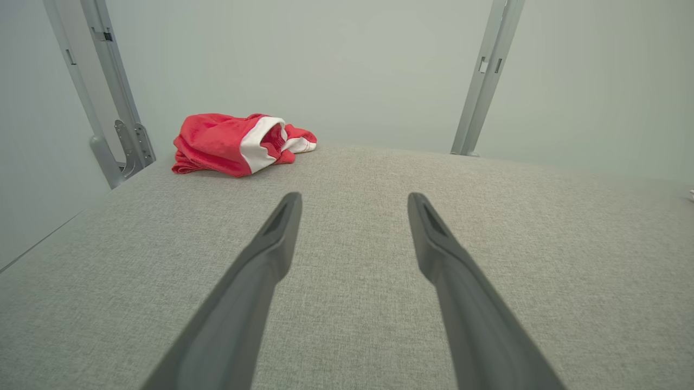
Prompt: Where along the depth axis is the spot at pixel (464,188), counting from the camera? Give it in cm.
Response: 34.5 centimeters, roughly.

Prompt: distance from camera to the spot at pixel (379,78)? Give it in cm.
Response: Roughly 62.4 centimeters.

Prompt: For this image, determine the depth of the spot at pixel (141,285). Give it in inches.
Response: The depth is 8.0 inches.

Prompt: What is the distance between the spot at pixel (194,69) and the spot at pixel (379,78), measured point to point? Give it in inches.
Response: 18.0 inches or so.

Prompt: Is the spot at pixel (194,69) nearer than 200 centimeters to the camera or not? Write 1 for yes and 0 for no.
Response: 1

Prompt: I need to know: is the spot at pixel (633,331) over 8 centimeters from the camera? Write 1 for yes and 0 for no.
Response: 1

